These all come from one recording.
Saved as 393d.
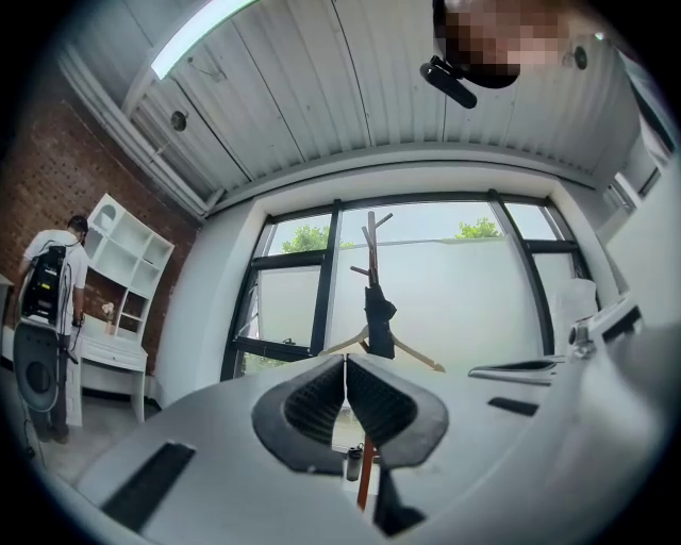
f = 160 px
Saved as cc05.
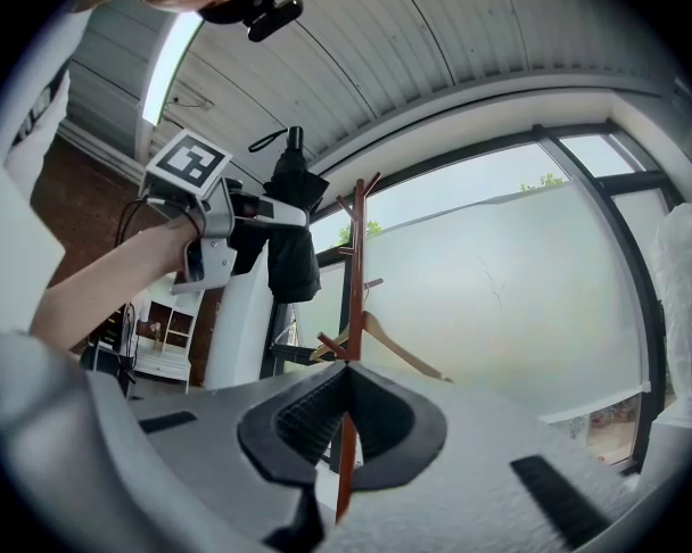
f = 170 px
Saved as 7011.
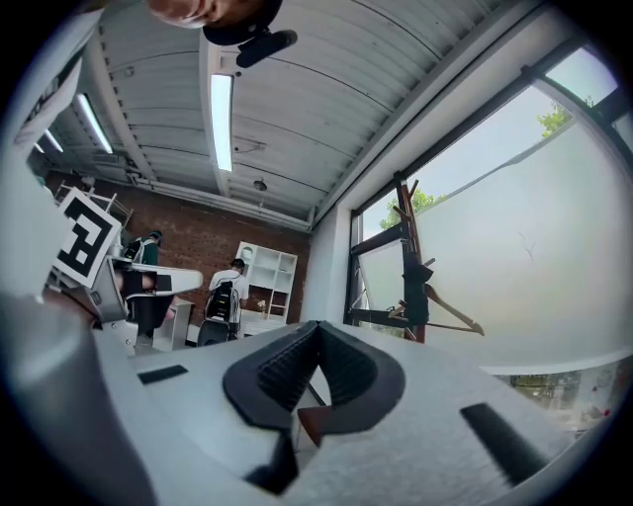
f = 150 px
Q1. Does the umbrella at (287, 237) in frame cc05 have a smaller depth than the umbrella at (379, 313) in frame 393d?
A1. yes

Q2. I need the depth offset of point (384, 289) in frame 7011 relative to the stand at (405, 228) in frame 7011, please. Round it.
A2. 0.3 m

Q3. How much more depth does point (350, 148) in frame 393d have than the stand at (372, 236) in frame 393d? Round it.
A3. 0.7 m

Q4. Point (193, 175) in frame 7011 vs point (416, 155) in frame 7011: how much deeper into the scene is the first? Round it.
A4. 0.9 m

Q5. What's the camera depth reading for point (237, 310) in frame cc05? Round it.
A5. 1.6 m

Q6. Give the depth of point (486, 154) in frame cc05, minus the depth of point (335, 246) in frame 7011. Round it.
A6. -1.0 m

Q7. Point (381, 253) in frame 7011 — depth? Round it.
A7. 1.6 m

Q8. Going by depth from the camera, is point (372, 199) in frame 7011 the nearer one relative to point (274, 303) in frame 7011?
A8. yes

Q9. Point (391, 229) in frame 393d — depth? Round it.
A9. 1.4 m

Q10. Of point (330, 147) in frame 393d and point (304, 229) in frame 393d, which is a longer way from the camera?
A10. point (304, 229) in frame 393d

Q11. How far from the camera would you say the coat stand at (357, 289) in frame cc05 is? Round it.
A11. 0.4 m

